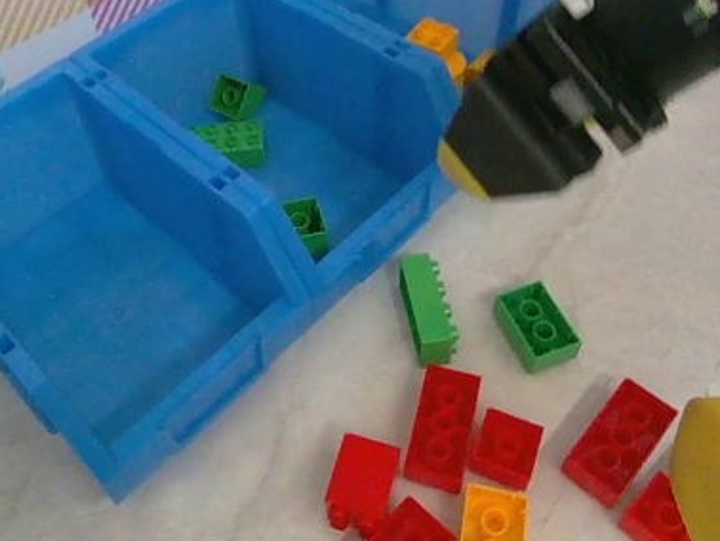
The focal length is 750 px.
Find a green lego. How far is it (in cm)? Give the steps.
Pixel: (536, 328)
Opposite edges: (514, 291), (559, 365)
Apparent size = √((559 − 514)² + (365 − 291)²) = 87 px
Real size ≈ 5.2 cm
Depth = focal length × real size / apparent size = 750 × 5.2 / 87 = 44.8 cm
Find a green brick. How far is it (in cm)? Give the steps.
Pixel: (239, 100)
Opposite edges: (213, 92), (260, 107)
Apparent size = √((260 − 213)² + (107 − 92)²) = 49 px
Real size ≈ 4.2 cm
Depth = focal length × real size / apparent size = 750 × 4.2 / 49 = 64.3 cm
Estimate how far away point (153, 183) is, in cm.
50.7
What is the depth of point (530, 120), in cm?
30.7
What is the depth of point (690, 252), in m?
0.502
